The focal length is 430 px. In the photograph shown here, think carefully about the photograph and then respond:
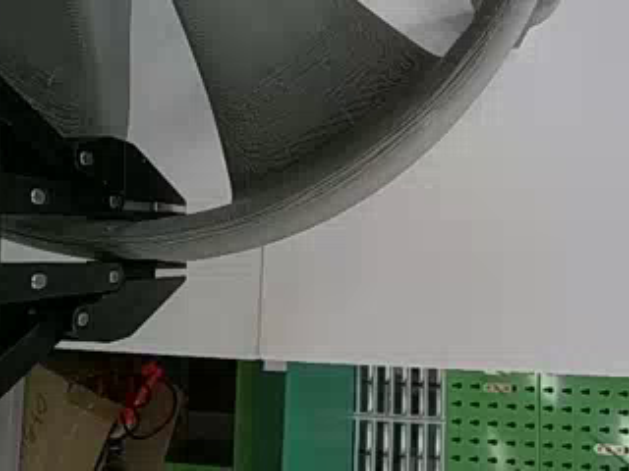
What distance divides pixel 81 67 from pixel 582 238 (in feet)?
1.158

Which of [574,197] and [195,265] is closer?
[574,197]

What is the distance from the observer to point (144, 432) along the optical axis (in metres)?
0.863

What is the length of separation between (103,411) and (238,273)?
1.679ft

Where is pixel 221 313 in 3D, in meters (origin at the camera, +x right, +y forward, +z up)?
(-0.080, 0.378, -0.068)

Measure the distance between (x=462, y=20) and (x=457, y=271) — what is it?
22.3 centimetres

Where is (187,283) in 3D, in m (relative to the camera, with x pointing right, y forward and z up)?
(-0.111, 0.387, -0.043)

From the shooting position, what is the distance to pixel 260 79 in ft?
0.481

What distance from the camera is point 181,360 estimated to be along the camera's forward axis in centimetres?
125.2

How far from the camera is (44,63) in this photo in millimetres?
161

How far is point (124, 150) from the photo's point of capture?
0.399 ft

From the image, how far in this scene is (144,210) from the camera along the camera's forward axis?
0.134 meters

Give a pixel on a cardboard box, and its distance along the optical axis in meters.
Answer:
(61,426), 0.733 meters

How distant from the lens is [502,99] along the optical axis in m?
0.351

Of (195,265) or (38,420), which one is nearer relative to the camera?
(195,265)

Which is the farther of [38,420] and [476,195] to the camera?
[38,420]

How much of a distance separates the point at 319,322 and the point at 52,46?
0.264m

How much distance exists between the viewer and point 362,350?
352 millimetres
